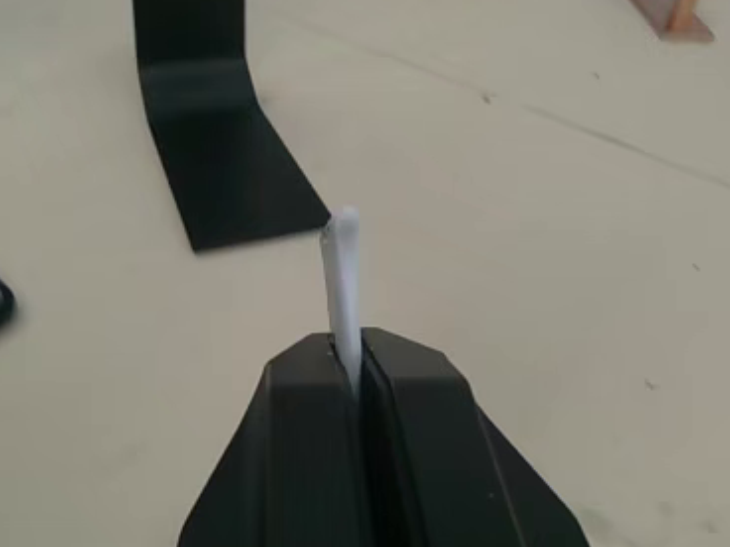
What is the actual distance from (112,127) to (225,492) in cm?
31.5

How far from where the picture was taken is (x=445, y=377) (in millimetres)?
78

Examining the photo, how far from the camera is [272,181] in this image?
0.325m

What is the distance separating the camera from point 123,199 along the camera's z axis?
1.018ft

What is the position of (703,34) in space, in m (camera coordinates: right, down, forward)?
(0.195, -0.139, 0.479)

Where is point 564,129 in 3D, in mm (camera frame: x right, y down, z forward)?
(93, -68, 381)

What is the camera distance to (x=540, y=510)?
70mm

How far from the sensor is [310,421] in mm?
71

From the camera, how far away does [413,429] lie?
0.071 metres

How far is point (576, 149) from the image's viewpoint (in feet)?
1.206

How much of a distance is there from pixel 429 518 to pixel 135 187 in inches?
11.02

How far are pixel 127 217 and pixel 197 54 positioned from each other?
0.100 m

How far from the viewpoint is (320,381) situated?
0.077 meters

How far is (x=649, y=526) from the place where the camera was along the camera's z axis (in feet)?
0.712

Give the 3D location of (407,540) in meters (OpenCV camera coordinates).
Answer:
(0.003, 0.021, 0.063)
